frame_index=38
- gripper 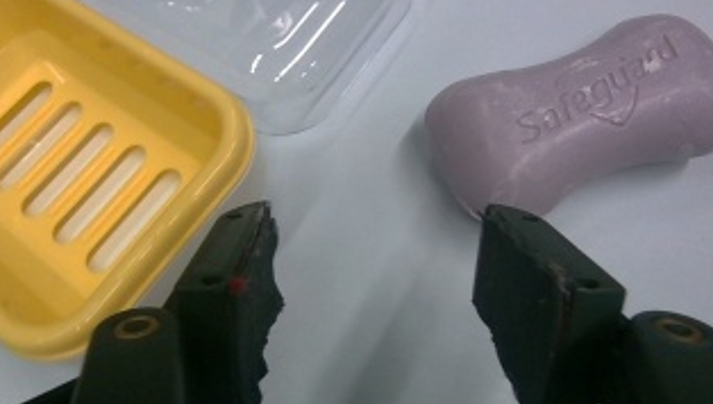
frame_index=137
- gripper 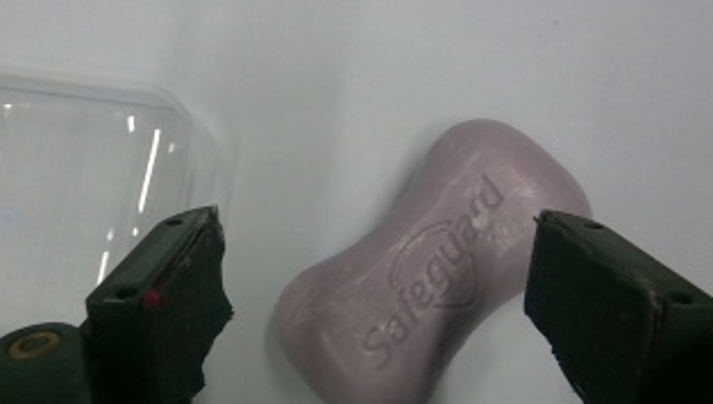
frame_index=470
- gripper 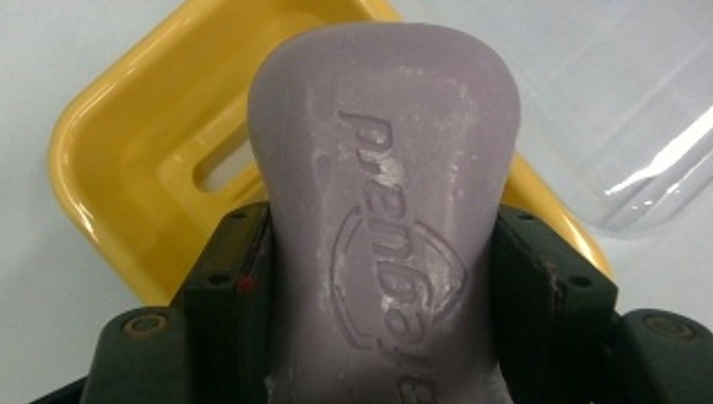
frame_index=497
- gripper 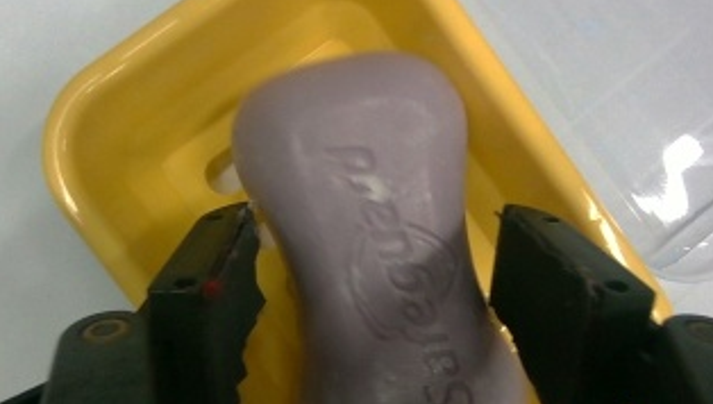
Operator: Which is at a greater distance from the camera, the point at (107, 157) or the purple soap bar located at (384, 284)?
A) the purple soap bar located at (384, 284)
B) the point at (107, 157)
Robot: B
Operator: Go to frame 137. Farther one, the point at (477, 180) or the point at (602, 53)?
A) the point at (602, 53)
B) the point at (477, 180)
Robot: A
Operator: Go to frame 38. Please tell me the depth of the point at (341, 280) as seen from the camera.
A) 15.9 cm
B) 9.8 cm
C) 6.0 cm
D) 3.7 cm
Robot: A
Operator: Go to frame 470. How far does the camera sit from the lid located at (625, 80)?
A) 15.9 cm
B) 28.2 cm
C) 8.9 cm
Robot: A
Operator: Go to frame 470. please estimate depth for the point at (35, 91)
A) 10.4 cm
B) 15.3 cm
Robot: B
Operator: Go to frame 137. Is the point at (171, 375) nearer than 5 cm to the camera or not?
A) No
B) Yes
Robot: A
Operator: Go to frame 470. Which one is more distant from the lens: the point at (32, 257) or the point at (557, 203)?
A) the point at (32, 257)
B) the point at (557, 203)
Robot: A
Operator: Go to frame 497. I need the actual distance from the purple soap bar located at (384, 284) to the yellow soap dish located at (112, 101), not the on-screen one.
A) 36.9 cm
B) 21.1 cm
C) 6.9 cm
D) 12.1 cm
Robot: C
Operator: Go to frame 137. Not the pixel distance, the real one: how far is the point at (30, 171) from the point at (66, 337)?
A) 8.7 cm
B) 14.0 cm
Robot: B
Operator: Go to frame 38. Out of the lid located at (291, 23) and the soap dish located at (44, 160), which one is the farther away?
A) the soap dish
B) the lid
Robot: B
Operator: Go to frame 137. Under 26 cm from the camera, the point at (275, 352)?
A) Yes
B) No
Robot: A
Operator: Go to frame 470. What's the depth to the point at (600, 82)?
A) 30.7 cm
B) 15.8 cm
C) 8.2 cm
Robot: B
